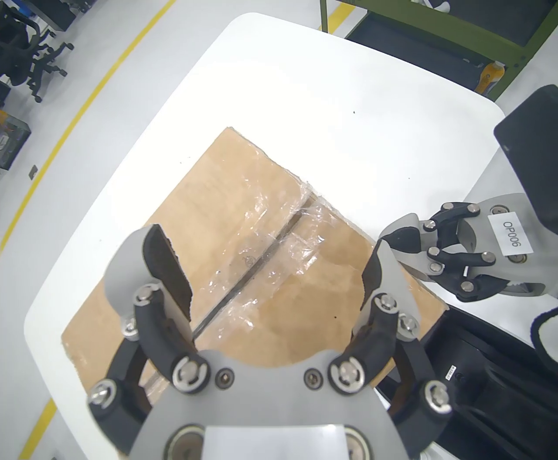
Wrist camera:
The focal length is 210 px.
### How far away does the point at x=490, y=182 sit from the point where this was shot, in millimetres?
276 millimetres

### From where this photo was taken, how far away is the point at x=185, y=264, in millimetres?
195 millimetres

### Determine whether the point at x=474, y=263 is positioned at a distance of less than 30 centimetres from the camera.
yes

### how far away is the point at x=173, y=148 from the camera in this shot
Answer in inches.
17.3 inches

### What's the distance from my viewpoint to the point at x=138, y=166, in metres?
0.458 metres

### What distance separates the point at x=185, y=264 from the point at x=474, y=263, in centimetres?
23.2 centimetres

